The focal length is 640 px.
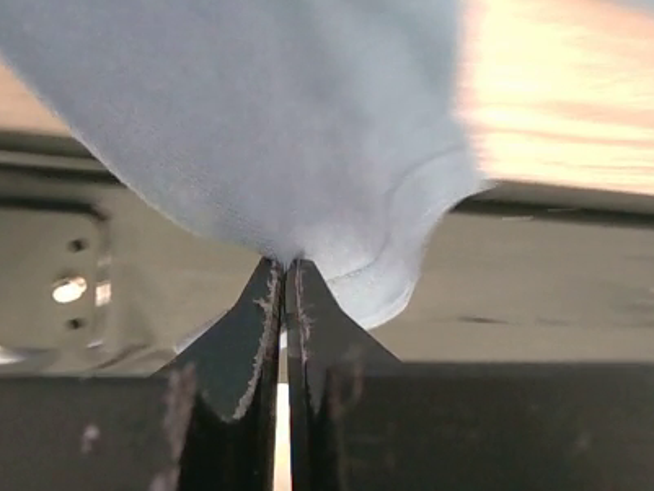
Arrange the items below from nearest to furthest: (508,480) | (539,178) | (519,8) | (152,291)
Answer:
(508,480) → (519,8) → (152,291) → (539,178)

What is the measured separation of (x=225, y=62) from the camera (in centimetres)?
24.5

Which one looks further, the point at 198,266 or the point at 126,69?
the point at 198,266

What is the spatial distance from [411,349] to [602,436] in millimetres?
314

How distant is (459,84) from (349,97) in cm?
5.0

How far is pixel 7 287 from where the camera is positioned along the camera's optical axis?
275 millimetres

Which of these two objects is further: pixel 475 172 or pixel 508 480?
pixel 475 172

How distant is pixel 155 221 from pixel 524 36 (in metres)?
0.18

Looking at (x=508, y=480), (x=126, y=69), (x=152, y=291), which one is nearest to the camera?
(x=508, y=480)

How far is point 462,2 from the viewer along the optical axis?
26.1 centimetres

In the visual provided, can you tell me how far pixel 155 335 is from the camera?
0.30 m

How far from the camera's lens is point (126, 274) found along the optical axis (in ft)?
0.93

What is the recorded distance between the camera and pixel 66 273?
27.8 centimetres

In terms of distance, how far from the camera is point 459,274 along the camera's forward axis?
327 millimetres

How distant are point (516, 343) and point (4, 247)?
26.3 centimetres

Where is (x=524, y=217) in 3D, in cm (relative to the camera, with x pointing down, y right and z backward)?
(-1.4, 9.8, -32.1)

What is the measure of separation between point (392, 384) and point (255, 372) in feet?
0.17

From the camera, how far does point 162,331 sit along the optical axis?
11.96 inches

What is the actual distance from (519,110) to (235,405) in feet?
0.83

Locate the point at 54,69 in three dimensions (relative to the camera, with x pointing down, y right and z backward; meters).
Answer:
(-0.066, -0.102, -0.231)

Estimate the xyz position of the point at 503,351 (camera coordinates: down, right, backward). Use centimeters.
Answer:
(5.7, 9.6, -35.9)

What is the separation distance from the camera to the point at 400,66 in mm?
265
